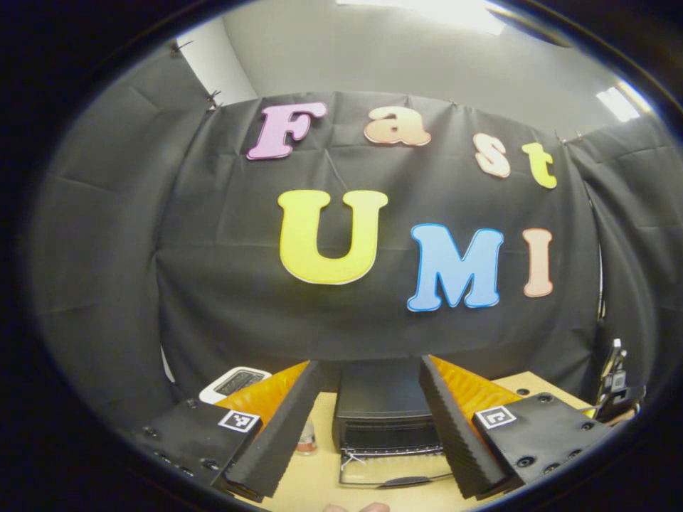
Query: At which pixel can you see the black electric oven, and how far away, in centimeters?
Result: (383, 409), 34.7 centimeters
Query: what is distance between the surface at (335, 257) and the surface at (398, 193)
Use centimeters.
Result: 31.9 centimeters.
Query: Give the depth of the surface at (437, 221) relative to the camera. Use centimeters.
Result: 70.2 centimeters.
